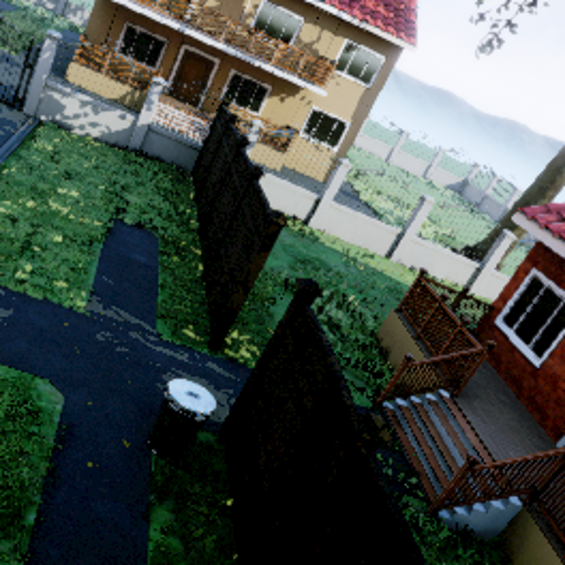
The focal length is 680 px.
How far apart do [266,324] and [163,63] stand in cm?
2022

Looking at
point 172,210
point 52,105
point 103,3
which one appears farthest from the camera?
point 103,3

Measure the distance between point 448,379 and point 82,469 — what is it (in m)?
7.36

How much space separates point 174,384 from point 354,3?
26281mm

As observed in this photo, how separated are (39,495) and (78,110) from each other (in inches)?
652

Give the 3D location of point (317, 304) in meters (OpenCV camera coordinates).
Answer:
(0.71, 0.58, 16.67)

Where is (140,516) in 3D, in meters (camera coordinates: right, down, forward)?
(-1.61, 2.63, 7.33)

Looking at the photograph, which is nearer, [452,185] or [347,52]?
[347,52]

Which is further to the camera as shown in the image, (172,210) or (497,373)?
(172,210)

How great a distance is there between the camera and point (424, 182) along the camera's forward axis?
5207 cm

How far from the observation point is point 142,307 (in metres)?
12.1

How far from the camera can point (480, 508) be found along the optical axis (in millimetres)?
10281

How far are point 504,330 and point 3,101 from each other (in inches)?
617

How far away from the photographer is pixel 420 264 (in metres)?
25.0

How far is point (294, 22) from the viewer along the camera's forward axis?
101 ft

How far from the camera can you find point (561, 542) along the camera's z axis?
975 cm

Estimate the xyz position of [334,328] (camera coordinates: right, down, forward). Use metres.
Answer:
(1.01, 1.04, 15.18)

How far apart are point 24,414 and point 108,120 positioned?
15.1 metres

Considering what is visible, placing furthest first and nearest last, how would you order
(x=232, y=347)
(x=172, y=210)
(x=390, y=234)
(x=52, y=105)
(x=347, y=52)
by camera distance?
(x=347, y=52) > (x=390, y=234) > (x=52, y=105) > (x=172, y=210) > (x=232, y=347)

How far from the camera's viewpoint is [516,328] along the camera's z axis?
50.6 ft

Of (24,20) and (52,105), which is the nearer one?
(52,105)

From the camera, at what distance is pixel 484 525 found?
1034cm

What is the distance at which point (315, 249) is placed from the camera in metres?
21.1
